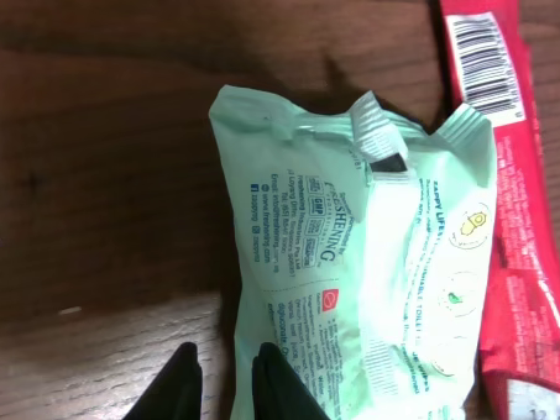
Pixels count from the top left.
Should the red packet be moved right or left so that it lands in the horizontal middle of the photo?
Left

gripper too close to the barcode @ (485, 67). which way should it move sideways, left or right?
Left

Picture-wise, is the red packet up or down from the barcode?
Down

